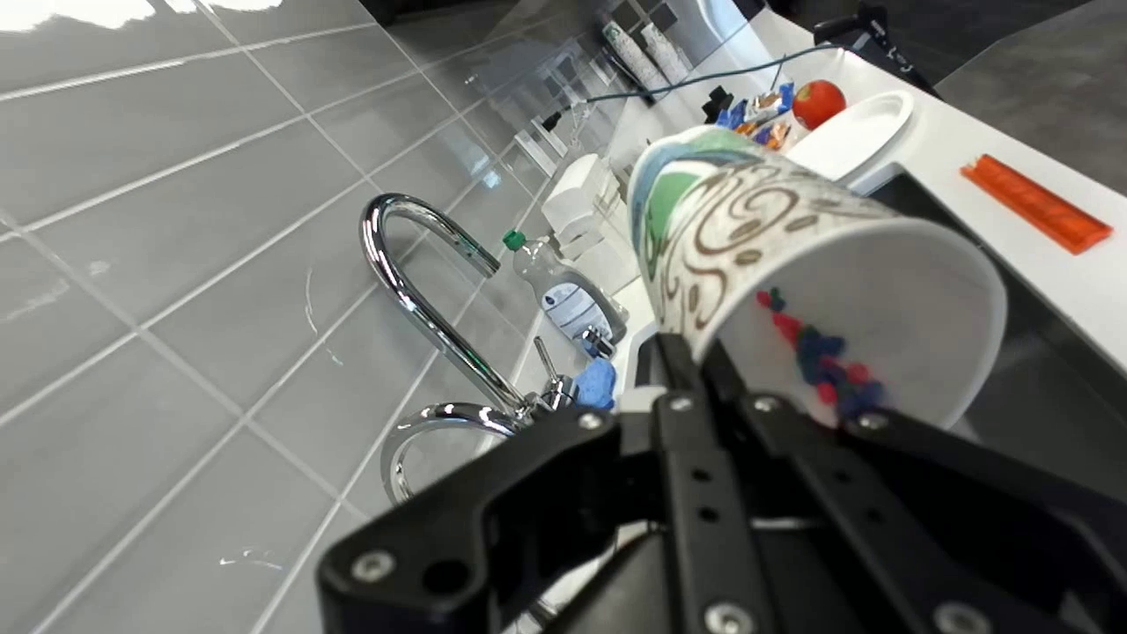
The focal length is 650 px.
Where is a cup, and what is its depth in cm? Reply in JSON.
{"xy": [749, 227], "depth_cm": 15.4}
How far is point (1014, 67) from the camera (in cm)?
256.3
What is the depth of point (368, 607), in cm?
7.8
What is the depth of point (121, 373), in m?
0.489
